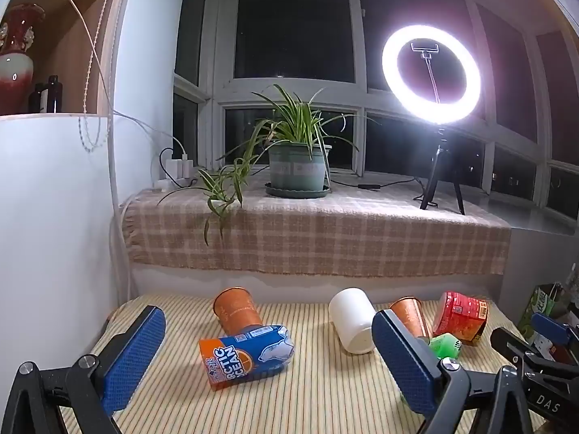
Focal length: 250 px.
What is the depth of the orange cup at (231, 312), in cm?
40.4
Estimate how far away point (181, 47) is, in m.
0.775
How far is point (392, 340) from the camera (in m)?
0.081
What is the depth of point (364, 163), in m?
1.091
